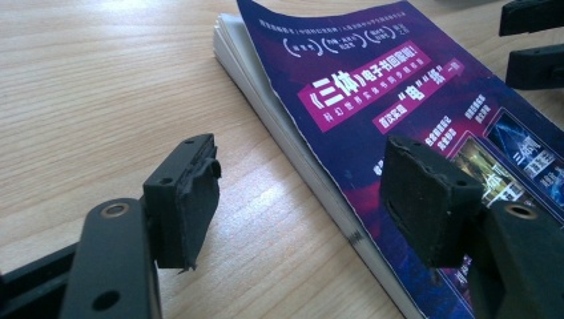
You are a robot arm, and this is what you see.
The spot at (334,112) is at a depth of 0.149 meters.
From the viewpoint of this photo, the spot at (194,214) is 0.079 meters away.
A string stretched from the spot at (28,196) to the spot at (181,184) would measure 0.080 meters.
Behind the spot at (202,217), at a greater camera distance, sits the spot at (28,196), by 0.023 meters.
